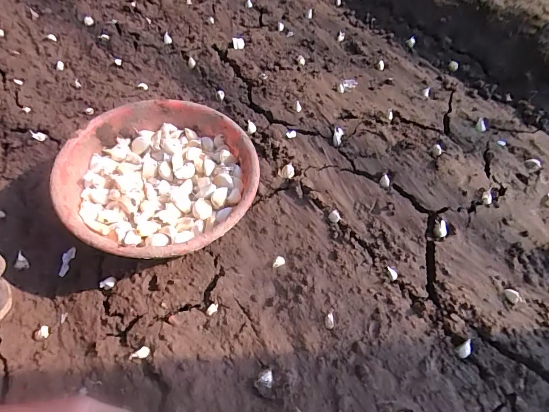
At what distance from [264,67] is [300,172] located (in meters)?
0.317

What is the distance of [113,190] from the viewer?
52.6 cm

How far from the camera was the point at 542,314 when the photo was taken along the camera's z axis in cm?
47.5

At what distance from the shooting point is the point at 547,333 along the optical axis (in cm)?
46.2

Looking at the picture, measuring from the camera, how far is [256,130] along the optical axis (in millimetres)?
657

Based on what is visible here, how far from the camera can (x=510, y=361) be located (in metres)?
0.445

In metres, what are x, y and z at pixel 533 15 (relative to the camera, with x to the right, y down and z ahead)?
(0.516, -0.378, 0.691)

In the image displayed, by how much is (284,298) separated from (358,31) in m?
0.670

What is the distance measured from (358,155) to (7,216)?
0.629 m

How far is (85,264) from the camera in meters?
0.546

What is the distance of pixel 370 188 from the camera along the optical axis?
1.883 feet

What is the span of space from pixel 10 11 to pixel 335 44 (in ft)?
3.186

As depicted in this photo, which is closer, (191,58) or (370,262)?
(370,262)

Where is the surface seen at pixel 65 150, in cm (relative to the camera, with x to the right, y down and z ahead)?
(-30.7, -8.2, 51.0)

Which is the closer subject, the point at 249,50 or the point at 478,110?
the point at 478,110

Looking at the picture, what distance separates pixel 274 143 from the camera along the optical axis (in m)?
0.618

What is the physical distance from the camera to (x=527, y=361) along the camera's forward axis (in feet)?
1.459

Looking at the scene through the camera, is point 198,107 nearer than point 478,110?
Yes

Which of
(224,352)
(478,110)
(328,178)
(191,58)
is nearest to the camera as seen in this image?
(224,352)

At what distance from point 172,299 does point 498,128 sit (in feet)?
2.077

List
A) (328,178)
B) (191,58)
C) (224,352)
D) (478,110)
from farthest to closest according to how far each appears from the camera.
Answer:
(191,58)
(478,110)
(328,178)
(224,352)

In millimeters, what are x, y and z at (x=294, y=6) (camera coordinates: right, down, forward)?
(51, -514, 892)

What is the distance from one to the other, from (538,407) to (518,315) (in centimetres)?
11.0
